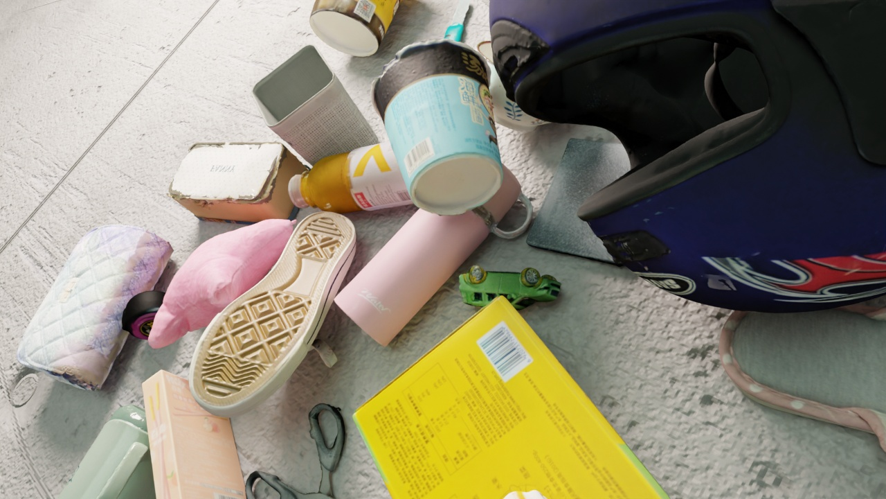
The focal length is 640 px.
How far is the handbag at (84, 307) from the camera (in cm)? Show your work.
Edge pixels: (135, 226), (54, 377)
True size parallel to the image plane ~ 20.5 cm
Apparent size = sqrt((135 - 54)**2 + (377 - 226)**2) = 171 px
Depth = focal length * true size / apparent size = 640 * 20.5 / 171 = 76.7 cm
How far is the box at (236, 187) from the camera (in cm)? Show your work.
Edge pixels: (176, 170), (306, 169)
True size parallel to the image plane ~ 15.7 cm
Apparent size = sqrt((306 - 176)**2 + (170 - 169)**2) = 130 px
Depth = focal length * true size / apparent size = 640 * 15.7 / 130 = 77.3 cm
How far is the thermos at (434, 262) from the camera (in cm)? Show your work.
Edge pixels: (507, 168), (357, 325)
True size parallel to the image plane ~ 20.3 cm
Apparent size = sqrt((507 - 357)**2 + (325 - 168)**2) = 217 px
Depth = focal length * true size / apparent size = 640 * 20.3 / 217 = 59.9 cm
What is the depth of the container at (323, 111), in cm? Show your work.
Edge pixels: (302, 47), (375, 144)
True size parallel to the image plane ~ 13.8 cm
Apparent size = sqrt((375 - 302)**2 + (144 - 47)**2) = 121 px
Depth = focal length * true size / apparent size = 640 * 13.8 / 121 = 73.0 cm
